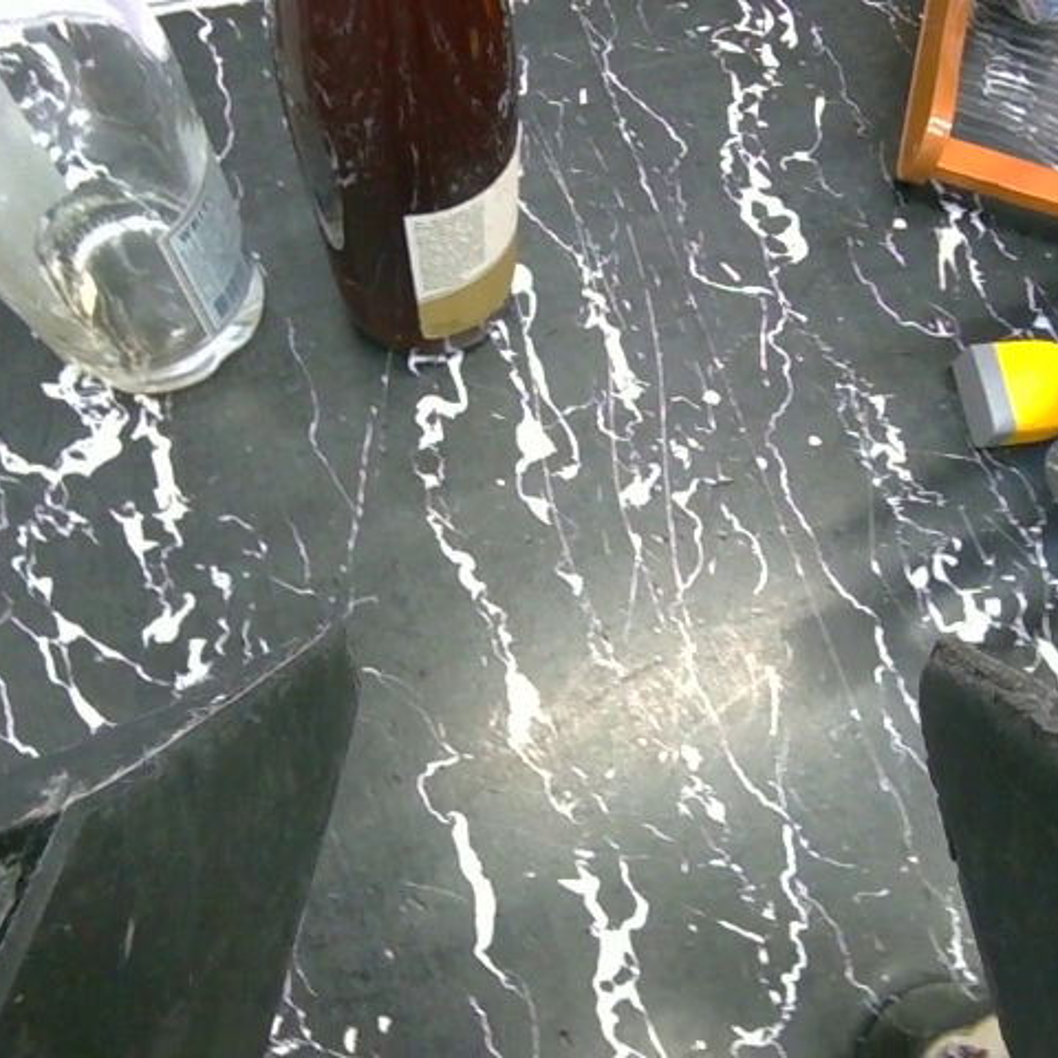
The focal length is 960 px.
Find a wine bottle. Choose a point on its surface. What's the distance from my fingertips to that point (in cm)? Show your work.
Where the fingertips would meet: at (631, 651), depth ≈ 14.9 cm
Wine bottle: at (393, 67), depth ≈ 25.8 cm
Forward = object depth - fingertip depth = 25.8 - 14.9 = 10.9 cm
Right of the fingertips ≈ -6.7 cm
Down from the fingertips ≈ -14.6 cm
Total distance = sqrt(forward^2 + right^2 + down^2) = sqrt(10.9^2 + (-6.7)^2 + (-14.6)^2) = 19.4 cm
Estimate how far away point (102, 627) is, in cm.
35.3
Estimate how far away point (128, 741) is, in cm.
9.9
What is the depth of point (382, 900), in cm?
34.0
